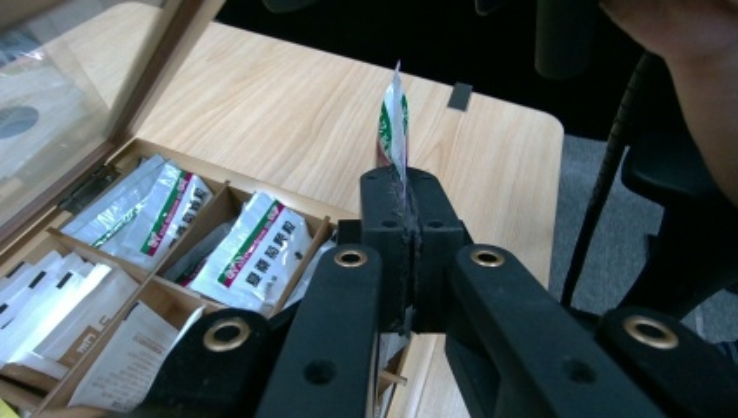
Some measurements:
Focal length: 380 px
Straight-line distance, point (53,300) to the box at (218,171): 110 mm.
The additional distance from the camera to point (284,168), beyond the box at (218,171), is 107 mm.
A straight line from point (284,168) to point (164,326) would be 179 mm long.
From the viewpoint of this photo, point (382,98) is 418 mm away.
